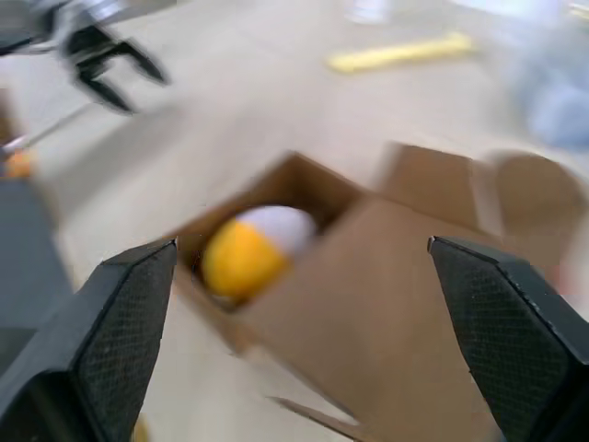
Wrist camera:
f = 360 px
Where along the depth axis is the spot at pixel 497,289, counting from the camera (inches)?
It's roughly 2.8 in from the lens.

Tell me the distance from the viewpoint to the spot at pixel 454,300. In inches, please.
3.6 in.

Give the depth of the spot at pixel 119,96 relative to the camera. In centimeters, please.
Looks like 41.2 cm.

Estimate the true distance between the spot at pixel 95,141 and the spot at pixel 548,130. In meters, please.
roughly 0.516 m

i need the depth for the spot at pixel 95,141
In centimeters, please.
43.0 cm.

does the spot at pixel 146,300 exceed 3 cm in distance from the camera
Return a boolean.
true

